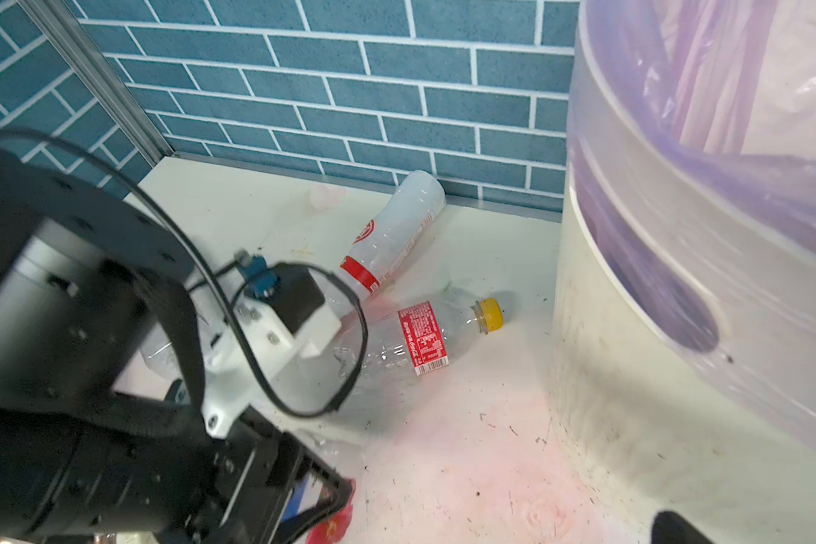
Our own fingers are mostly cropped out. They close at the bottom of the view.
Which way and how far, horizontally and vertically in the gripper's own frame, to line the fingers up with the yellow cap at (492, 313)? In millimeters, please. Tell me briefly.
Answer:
Go 49 millimeters to the right and 100 millimeters down.
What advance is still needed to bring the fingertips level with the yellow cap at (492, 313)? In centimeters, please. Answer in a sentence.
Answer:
The approach depth from the fingertips to the yellow cap at (492, 313) is about 28.8 centimeters.
